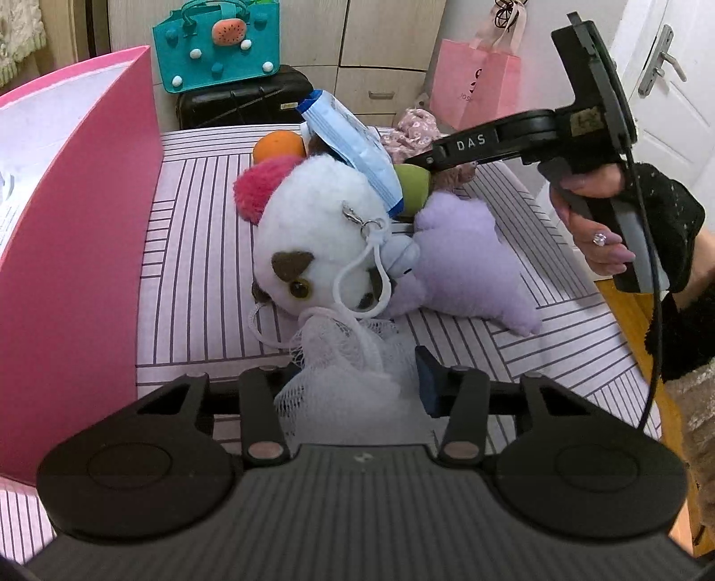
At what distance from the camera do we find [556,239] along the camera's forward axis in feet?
0.915

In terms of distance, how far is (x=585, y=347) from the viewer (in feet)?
0.664

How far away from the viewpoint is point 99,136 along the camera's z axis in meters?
0.113

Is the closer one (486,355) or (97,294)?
(97,294)

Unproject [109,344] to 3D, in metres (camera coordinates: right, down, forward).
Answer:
(-0.113, 0.031, 0.116)

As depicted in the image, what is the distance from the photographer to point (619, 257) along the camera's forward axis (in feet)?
0.516

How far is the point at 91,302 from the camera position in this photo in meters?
0.105

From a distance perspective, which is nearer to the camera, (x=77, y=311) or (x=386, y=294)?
(x=77, y=311)

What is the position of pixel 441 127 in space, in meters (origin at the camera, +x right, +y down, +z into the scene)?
(0.263, -0.482, 0.990)

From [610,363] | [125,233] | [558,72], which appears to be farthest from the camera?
[558,72]

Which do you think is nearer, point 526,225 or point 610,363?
point 610,363

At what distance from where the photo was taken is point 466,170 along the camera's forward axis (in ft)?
0.852

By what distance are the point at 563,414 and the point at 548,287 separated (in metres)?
0.188

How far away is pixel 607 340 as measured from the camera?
0.210 metres

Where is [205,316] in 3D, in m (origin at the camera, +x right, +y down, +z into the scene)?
(-0.087, 0.023, 0.171)

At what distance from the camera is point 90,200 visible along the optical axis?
4.24 inches

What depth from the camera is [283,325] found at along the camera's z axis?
0.178m

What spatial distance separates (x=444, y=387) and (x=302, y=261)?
78 millimetres

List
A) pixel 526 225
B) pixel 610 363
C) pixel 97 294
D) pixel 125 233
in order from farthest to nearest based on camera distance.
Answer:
pixel 526 225, pixel 610 363, pixel 125 233, pixel 97 294

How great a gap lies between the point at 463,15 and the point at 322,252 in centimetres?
110.6

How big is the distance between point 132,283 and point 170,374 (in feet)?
0.193

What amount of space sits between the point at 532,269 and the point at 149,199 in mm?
303

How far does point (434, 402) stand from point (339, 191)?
100mm
